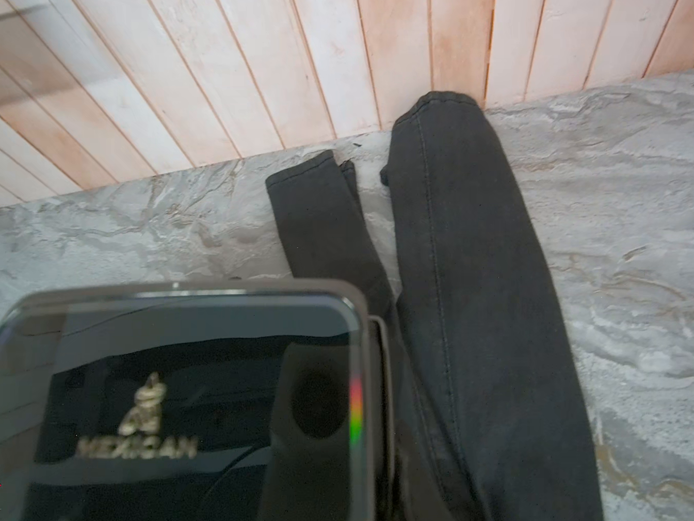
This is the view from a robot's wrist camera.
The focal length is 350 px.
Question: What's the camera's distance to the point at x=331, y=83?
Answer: 16 in

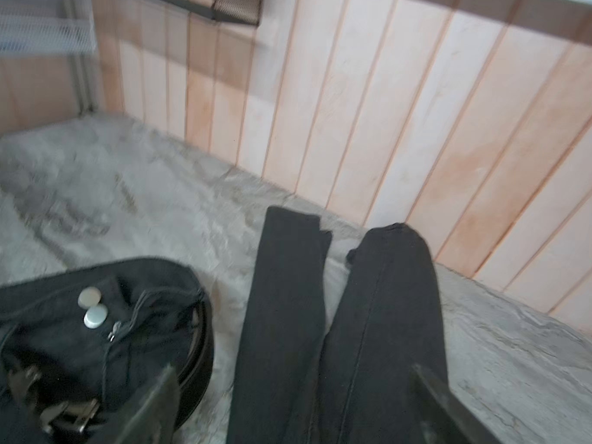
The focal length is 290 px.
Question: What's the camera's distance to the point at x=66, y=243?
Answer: 15 in

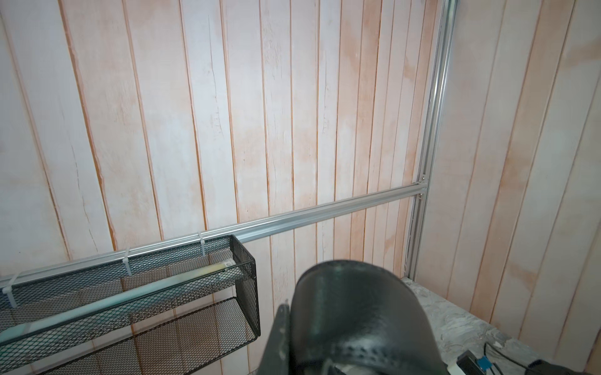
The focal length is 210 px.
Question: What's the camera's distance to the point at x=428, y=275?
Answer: 33 in

